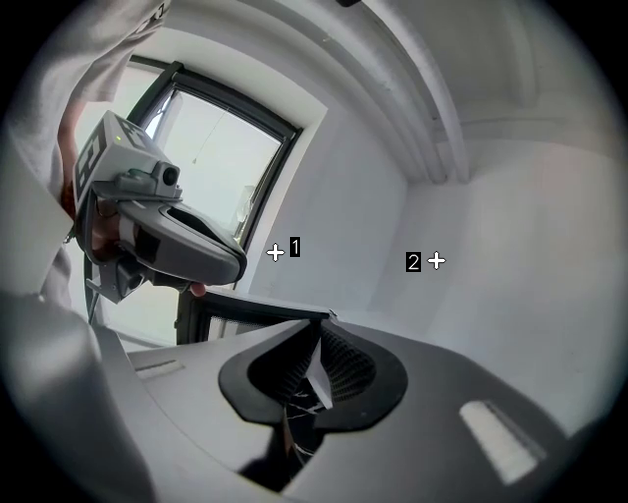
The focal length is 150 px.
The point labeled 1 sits 642 mm from the camera.
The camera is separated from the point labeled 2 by 880 mm.
